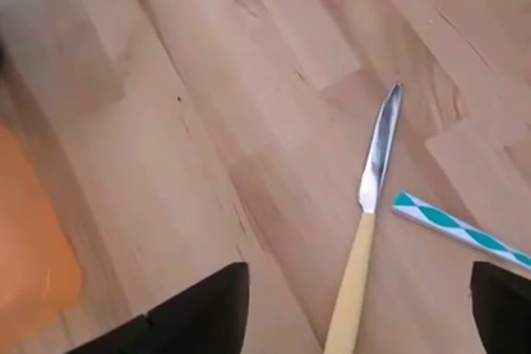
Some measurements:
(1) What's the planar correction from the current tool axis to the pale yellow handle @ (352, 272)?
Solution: In the end effector's frame, pointing the fingers straight at the pale yellow handle @ (352, 272) calls for a shift of 0.009 meters to the right and 0.084 meters down.
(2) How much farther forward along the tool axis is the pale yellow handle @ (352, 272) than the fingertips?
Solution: 0.163 meters or so.
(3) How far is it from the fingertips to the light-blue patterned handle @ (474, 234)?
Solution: Around 0.198 meters, I'd say.
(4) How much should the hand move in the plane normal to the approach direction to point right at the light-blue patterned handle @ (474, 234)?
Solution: Move 0.092 meters to the right and 0.056 meters down.
